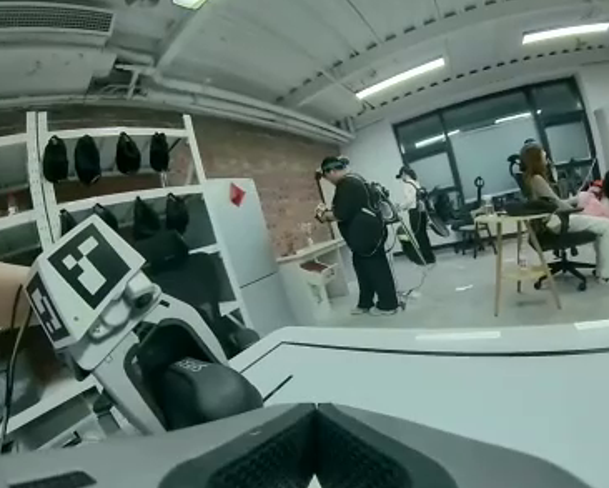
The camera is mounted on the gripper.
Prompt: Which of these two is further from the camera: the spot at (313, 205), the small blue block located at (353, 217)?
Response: Not found

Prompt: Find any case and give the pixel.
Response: (197, 387)

